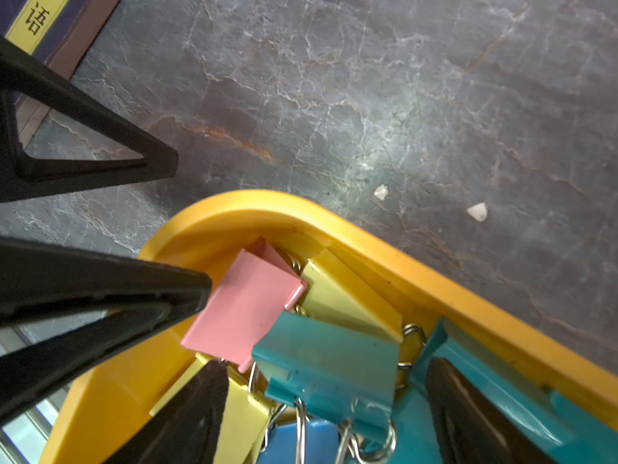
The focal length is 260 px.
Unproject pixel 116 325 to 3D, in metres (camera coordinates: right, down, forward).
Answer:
(-0.058, 0.026, 0.082)

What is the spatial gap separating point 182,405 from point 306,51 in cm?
16.0

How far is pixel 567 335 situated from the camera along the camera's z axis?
11.7 centimetres

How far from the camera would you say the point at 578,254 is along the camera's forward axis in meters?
0.116

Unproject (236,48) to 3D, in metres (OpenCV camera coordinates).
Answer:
(-0.042, -0.101, 0.155)

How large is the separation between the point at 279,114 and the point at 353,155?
4.8 cm

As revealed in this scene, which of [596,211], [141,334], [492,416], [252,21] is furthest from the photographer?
[252,21]

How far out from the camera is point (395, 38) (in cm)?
13.5

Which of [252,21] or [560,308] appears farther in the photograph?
[252,21]

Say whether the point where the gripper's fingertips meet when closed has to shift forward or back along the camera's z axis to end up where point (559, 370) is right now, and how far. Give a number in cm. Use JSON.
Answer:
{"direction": "back", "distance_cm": 3.4}

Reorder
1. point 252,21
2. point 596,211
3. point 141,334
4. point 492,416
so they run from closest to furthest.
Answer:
point 492,416 → point 141,334 → point 596,211 → point 252,21

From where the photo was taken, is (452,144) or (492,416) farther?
(452,144)

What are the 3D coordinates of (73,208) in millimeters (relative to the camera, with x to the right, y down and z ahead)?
(-152, -14, 177)

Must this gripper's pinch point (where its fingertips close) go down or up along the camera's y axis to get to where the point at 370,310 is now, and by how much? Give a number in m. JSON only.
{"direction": "up", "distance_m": 0.019}

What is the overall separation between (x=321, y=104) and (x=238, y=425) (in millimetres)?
154

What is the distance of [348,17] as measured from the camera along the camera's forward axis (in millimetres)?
141

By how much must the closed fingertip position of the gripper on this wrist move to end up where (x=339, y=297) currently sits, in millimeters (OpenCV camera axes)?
(7, -23, 16)

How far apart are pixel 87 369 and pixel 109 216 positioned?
121 mm

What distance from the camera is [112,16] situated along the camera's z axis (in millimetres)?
173

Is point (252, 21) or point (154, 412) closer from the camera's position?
point (154, 412)

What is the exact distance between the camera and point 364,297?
11.3 centimetres

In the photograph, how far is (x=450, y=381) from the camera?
80 mm

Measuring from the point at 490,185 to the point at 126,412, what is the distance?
18.9 centimetres

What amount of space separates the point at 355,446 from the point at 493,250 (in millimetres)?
104

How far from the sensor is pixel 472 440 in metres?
0.066

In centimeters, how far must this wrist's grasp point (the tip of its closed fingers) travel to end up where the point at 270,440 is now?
6.3

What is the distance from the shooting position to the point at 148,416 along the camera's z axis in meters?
0.123
